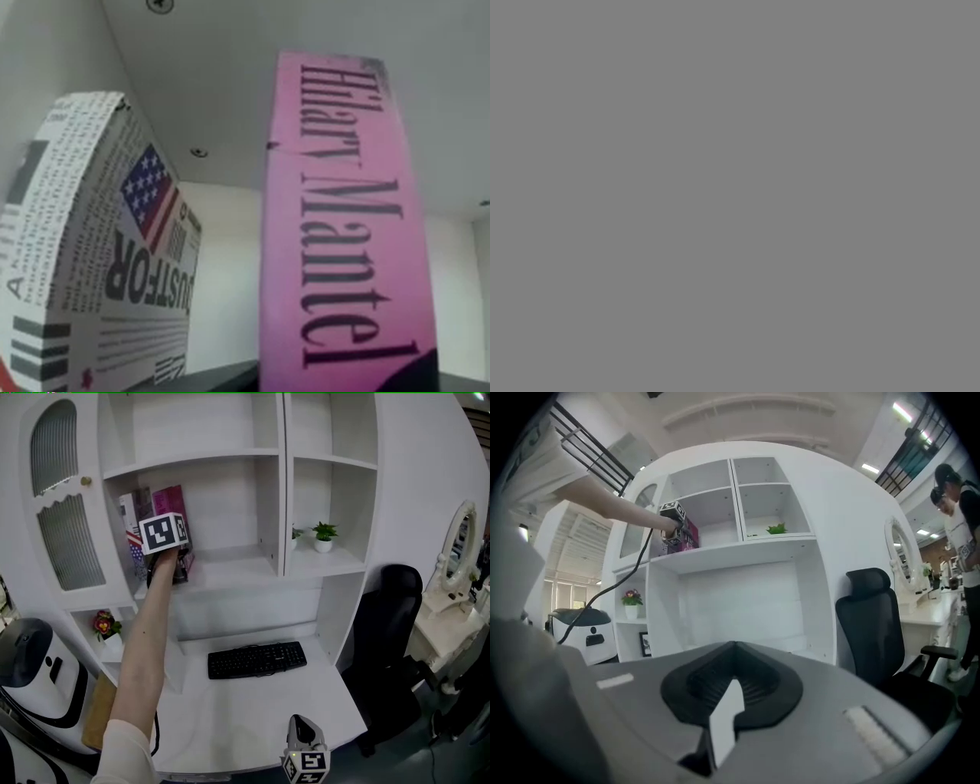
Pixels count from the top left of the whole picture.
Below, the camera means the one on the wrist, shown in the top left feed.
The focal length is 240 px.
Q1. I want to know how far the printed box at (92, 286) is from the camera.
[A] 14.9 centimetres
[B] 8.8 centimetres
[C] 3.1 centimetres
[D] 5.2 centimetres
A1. [B] 8.8 centimetres

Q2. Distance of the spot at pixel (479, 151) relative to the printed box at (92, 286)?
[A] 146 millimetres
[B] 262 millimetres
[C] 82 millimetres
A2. [B] 262 millimetres

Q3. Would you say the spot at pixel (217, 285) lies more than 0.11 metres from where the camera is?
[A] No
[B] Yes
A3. [B] Yes

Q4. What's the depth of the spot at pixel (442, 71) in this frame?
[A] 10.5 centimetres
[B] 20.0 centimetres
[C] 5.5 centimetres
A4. [A] 10.5 centimetres

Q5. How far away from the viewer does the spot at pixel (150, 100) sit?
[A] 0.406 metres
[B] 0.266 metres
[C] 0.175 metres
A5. [C] 0.175 metres

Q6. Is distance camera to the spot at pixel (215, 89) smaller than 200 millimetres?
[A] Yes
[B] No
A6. [A] Yes

